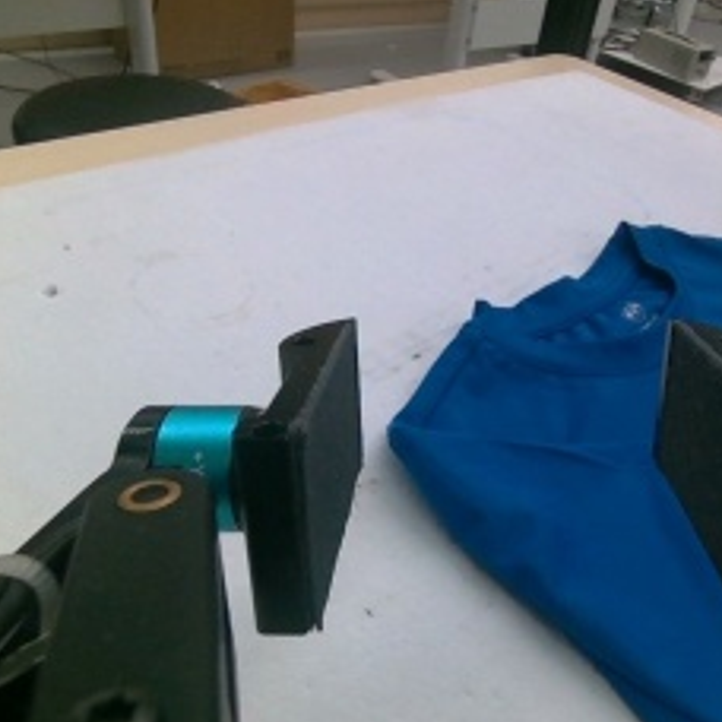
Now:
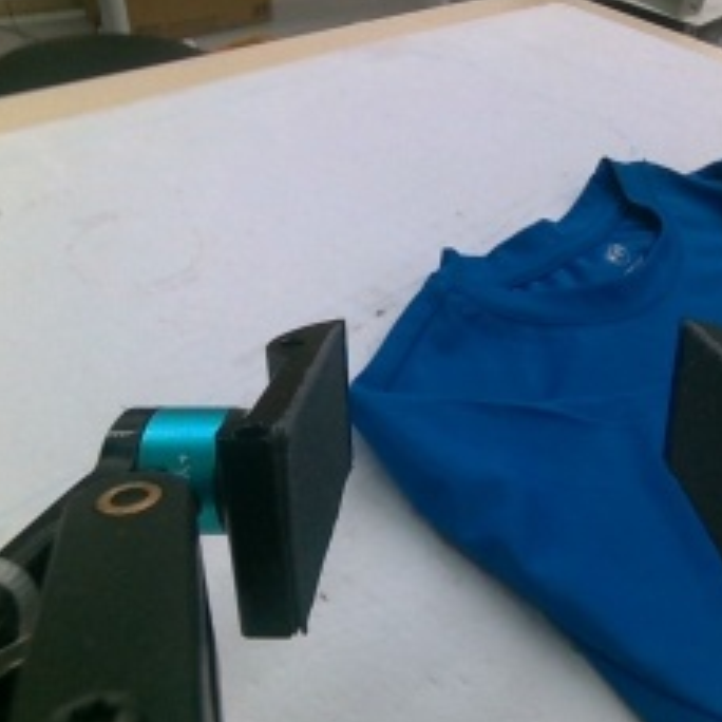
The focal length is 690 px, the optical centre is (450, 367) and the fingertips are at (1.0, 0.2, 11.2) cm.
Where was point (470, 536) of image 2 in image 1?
[503, 564]
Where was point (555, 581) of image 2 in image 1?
[580, 606]
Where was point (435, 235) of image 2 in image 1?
[466, 287]
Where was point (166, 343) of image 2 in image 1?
[222, 375]
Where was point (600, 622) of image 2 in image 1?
[620, 645]
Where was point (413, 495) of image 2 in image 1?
[450, 525]
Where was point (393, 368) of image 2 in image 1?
[430, 407]
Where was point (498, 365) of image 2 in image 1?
[526, 409]
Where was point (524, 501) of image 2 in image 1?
[551, 534]
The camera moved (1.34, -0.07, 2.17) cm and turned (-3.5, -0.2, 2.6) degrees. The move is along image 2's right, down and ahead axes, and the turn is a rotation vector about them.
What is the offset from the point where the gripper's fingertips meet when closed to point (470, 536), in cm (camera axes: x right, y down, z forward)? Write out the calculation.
Match in image 1: (503, 564)
Lens distortion: small
With the camera's turn undone = (503, 564) rotated by (3.5, 0.2, -2.6) degrees = (512, 517)
Disparity in x = 512 − 470 = 42 px
Pixels from centre = 512 − 450 = 62 px
Depth = (focal length × move right − pixels from centre × move ahead) / disparity = (690 × 1.34 − 62 × 2.17) / 42 = (924.6 − 134.54) / 42 = 790.06 / 42 = 18.8 cm
Right of the camera = (x − centre x) × depth / focal length = (470 − 450) × 18.8 / 690 = 0.5 cm
Down from the camera = (y − centre y) × depth / focal length = (536 − 367) × 18.8 / 690 = 4.6 cm
From the fingertips = (right, down, depth) − fingertips = (0.5, 4.6, 18.8) − (1.0, 0.2, 11.2) = (-0.5, 4.4, 7.6) cm
Between the fingers? no
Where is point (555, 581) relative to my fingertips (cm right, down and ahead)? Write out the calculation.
Match in image 1: (580, 606)
Lens distortion: small
With the camera's turn undone = (580, 606) rotated by (3.5, 0.2, -2.6) degrees = (590, 554)
Disparity in x = 590 − 555 = 35 px
Pixels from centre = 590 − 450 = 140 px
Depth = (focal length × move right − pixels from centre × move ahead) / disparity = (690 × 1.34 − 140 × 2.17) / 35 = (924.6 − 303.8) / 35 = 620.8 / 35 = 17.7 cm
Right of the camera = (x − centre x) × depth / focal length = (555 − 450) × 17.7 / 690 = 2.7 cm
Down from the camera = (y − centre y) × depth / focal length = (581 − 367) × 17.7 / 690 = 5.5 cm
From the fingertips = (right, down, depth) − fingertips = (2.7, 5.5, 17.7) − (1.0, 0.2, 11.2) = (1.7, 5.3, 6.5) cm
Between the fingers? no
